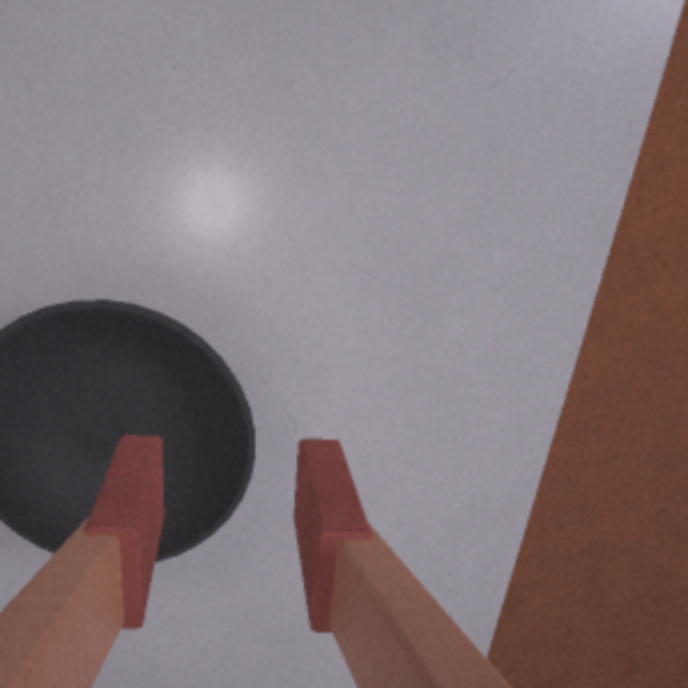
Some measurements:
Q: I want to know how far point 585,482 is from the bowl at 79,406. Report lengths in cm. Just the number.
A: 105.3
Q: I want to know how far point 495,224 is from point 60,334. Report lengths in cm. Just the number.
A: 18.9
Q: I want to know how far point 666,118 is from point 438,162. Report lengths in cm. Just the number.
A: 83.3
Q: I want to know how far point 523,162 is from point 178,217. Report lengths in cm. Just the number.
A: 14.0
